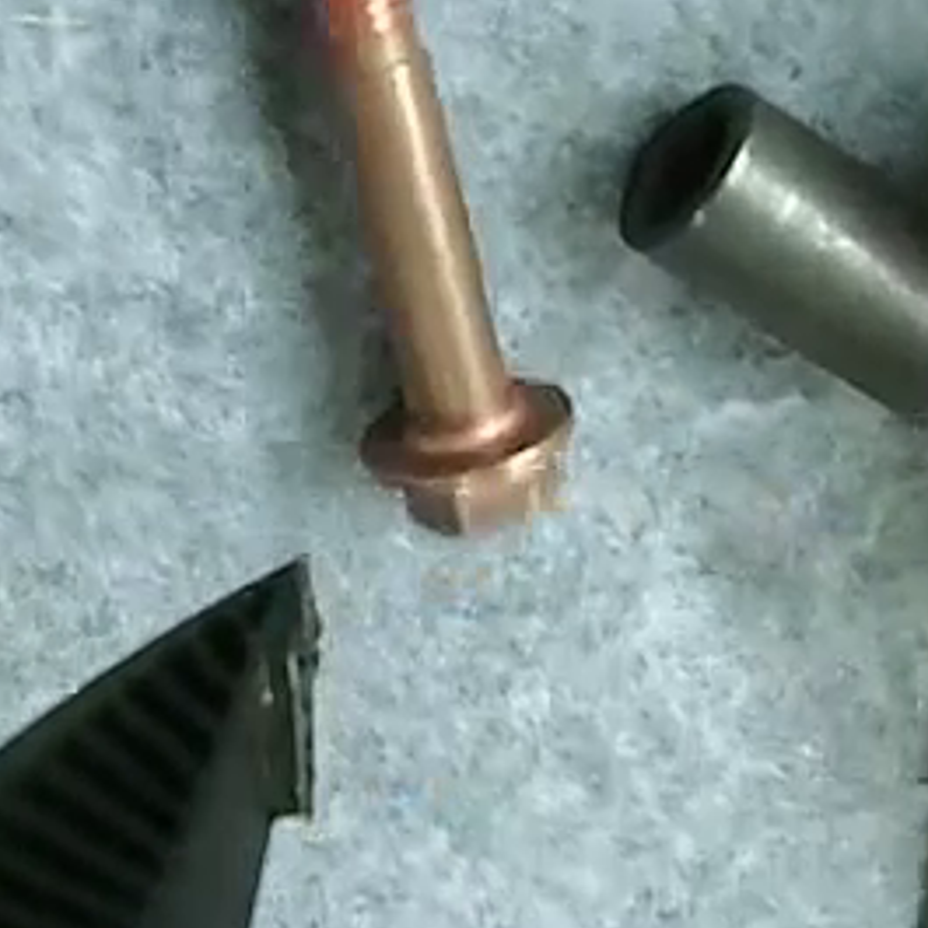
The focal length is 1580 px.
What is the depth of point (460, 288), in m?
0.145
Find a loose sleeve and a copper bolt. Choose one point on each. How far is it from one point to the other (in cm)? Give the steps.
Loose sleeve: at (821, 257), depth ~ 14.2 cm
Copper bolt: at (411, 215), depth ~ 14.3 cm
Gap in the image plane ~ 3.7 cm
Depth gap = 14.3 - 14.2 = 0.1 cm
Distance = sqrt(gap in the image plane**2 + depth gap**2) = sqrt(3.7**2 + 0.1**2) = 3.7 cm
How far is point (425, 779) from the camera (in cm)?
17.3
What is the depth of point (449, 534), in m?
0.151
